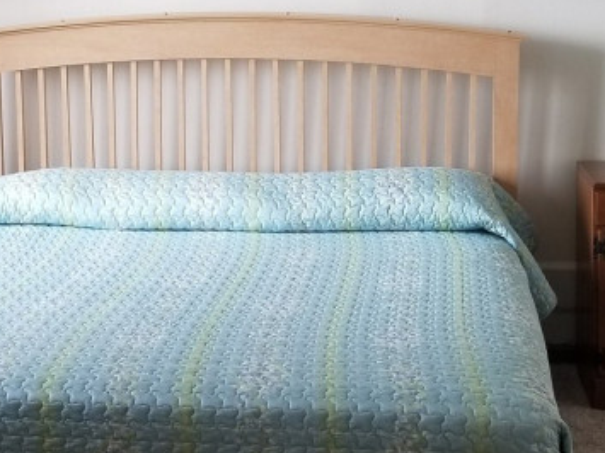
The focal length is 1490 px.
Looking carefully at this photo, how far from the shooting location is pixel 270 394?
244 cm

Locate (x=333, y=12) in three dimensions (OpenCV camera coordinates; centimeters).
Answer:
(9, -61, 429)

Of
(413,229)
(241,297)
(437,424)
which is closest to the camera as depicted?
(437,424)

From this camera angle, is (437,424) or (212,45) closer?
(437,424)

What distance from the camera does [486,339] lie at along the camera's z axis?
109 inches

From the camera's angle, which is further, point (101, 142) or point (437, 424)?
point (101, 142)

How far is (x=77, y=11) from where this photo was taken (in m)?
4.35

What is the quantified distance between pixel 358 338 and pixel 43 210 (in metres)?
1.38

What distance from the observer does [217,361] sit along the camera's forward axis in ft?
8.54

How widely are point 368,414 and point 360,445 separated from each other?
0.17 feet

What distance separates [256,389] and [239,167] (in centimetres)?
197

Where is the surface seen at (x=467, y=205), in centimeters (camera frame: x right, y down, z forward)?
(42, -5, 379)

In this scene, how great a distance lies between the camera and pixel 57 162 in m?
4.40

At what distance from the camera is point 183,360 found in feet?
8.57

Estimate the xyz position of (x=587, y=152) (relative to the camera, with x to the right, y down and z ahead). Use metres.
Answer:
(0.81, -0.21, 4.30)

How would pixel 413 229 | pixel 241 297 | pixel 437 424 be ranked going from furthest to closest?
1. pixel 413 229
2. pixel 241 297
3. pixel 437 424

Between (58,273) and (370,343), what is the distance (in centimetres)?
94

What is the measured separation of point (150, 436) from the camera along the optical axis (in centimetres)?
242

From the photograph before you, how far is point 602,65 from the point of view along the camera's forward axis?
14.0 ft

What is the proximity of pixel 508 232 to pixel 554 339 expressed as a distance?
2.58ft

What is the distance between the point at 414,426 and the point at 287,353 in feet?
1.20

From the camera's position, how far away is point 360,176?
3948 mm
